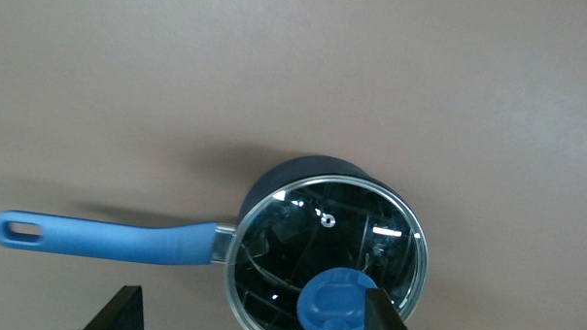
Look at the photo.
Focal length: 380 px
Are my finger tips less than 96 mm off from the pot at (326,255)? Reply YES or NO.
NO.
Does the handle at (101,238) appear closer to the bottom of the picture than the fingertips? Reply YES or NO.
NO.
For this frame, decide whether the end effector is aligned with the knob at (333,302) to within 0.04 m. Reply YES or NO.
NO.
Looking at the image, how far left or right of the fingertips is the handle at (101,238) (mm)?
Left: 124 mm.
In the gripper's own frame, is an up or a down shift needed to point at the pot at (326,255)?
Down.
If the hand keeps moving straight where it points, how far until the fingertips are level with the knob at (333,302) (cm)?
9.4 cm.
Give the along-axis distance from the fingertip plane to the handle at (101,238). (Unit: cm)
11.8 cm.
